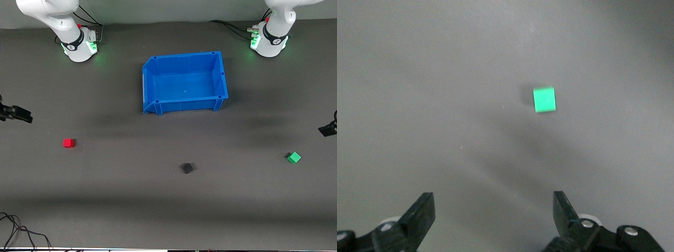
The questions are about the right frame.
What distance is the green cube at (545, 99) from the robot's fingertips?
About 9.8 in.

